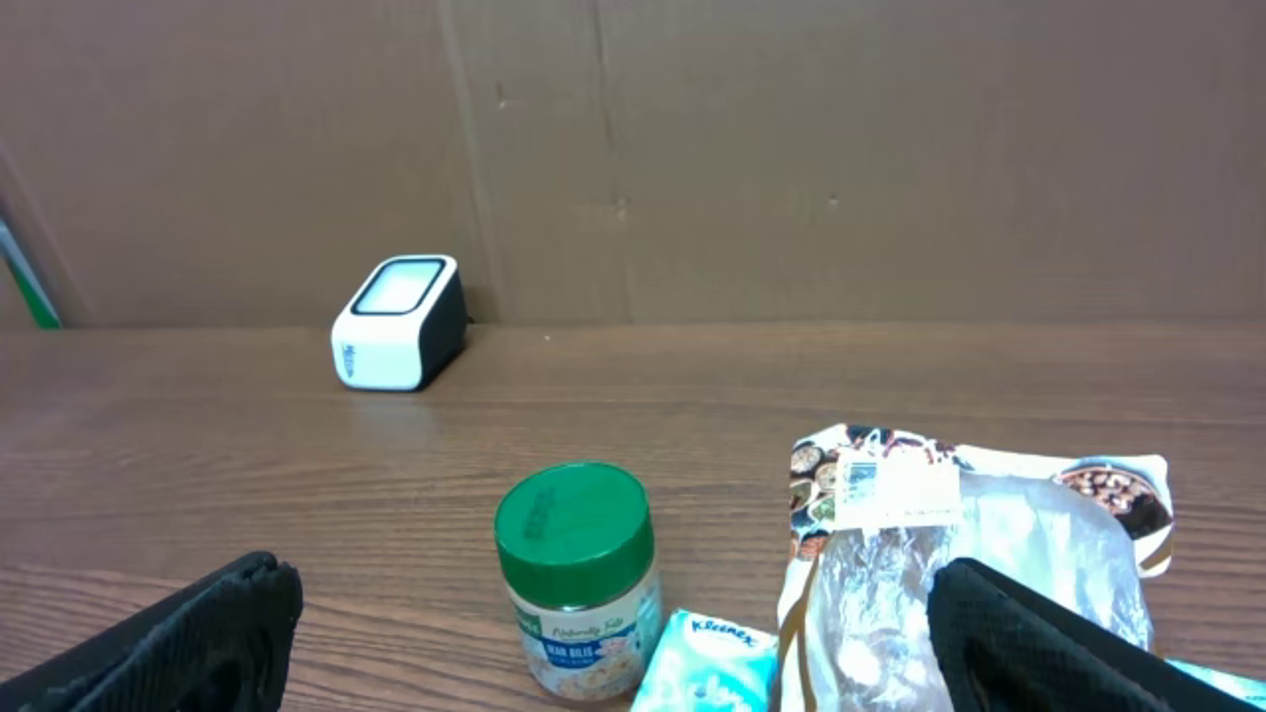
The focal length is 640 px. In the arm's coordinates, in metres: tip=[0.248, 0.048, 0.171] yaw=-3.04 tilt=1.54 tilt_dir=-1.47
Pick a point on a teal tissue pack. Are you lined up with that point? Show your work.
Teal tissue pack: pixel (705, 667)
Where the gripper would land if lowered straight down: below the image
Gap right in the image: about 0.015 m
Gap up in the image: about 0.106 m
Image right, in the arm's axes = (cos(yaw), sin(yaw)) = (cos(-3.04), sin(-3.04)) = (-0.995, -0.101)
Image up, in the arm's axes = (-sin(yaw), cos(yaw)) = (0.101, -0.995)
Move = gap right * image right + gap up * image up = 0.015 * (-0.995, -0.101) + 0.106 * (0.101, -0.995) = (-0.004, -0.107) m
Goal = tip + move = (0.248, 0.048) + (-0.004, -0.107) = (0.244, -0.059) m
Distance to move = sqrt((-0.004)^2 + (-0.107)^2) = 0.107 m
Lined up (within 0.02 m)? 0.107 >= 0.02, so no
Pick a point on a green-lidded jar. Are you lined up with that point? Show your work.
Green-lidded jar: pixel (574, 578)
Where the gripper would land if lowered straight down: below the image
Gap right in the image: about -0.033 m
Gap up in the image: about 0.113 m
Image right, in the arm's axes = (cos(yaw), sin(yaw)) = (cos(-3.04), sin(-3.04)) = (-0.995, -0.101)
Image up, in the arm's axes = (-sin(yaw), cos(yaw)) = (0.101, -0.995)
Move = gap right * image right + gap up * image up = -0.033 * (-0.995, -0.101) + 0.113 * (0.101, -0.995) = (0.044, -0.109) m
Goal = tip + move = (0.248, 0.048) + (0.044, -0.109) = (0.292, -0.061) m
Distance to move = sqrt(0.044^2 + (-0.109)^2) = 0.118 m
Lined up (within 0.02 m)? 0.118 >= 0.02, so no
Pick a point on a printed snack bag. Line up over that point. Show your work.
Printed snack bag: pixel (873, 481)
Where the gripper would land if lowered straight down: below the image
Gap right in the image: about 0.094 m
Gap up in the image: about 0.151 m
Image right, in the arm's axes = (cos(yaw), sin(yaw)) = (cos(-3.04), sin(-3.04)) = (-0.995, -0.101)
Image up, in the arm's axes = (-sin(yaw), cos(yaw)) = (0.101, -0.995)
Move = gap right * image right + gap up * image up = 0.094 * (-0.995, -0.101) + 0.151 * (0.101, -0.995) = (-0.078, -0.160) m
Goal = tip + move = (0.248, 0.048) + (-0.078, -0.160) = (0.170, -0.112) m
Distance to move = sqrt((-0.078)^2 + (-0.160)^2) = 0.178 m
Lined up already (within 0.02 m)? 0.178 >= 0.02, so no
